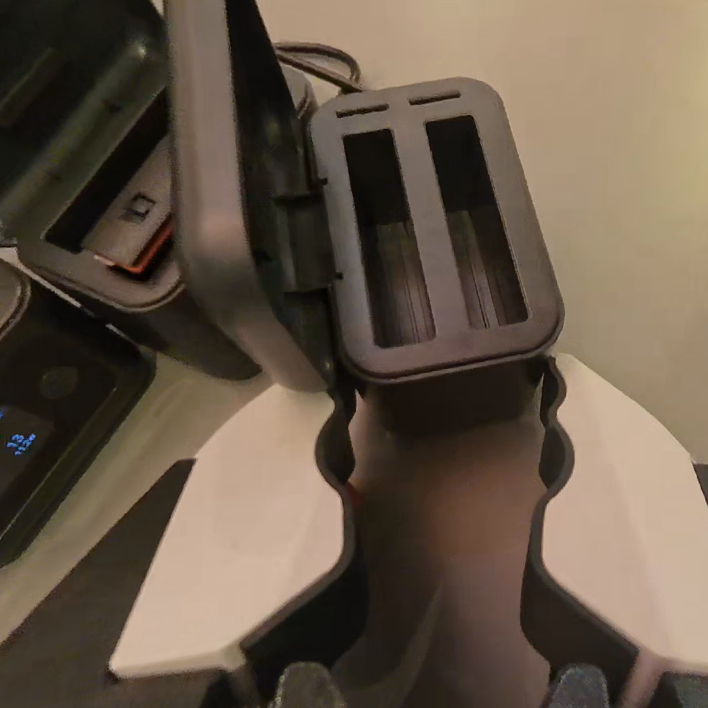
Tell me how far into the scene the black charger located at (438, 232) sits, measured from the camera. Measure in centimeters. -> 11.6 centimeters from the camera.
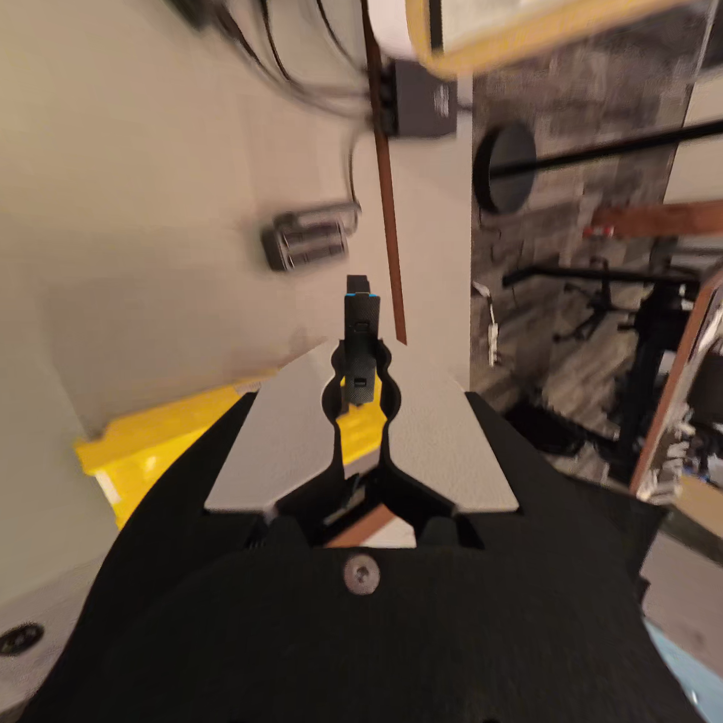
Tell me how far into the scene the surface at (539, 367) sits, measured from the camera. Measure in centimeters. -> 231.7 centimeters from the camera.
